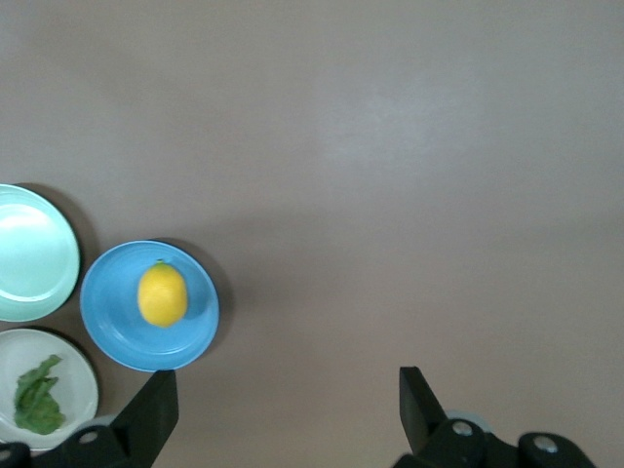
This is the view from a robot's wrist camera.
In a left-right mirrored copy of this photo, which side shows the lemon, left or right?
right
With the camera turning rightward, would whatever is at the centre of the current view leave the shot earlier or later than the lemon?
later
